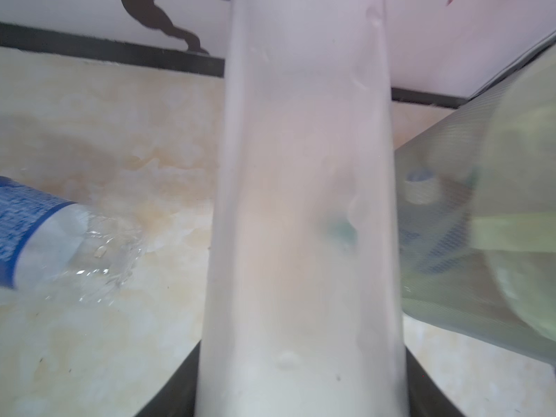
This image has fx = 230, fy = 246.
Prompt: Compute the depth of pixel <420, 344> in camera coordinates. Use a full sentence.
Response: From the lens, pixel <420, 344> is about 28.5 cm away.

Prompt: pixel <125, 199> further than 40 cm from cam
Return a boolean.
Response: false

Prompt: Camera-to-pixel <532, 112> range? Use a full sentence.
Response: As far as I can tell, pixel <532, 112> is 12.2 cm from the camera.

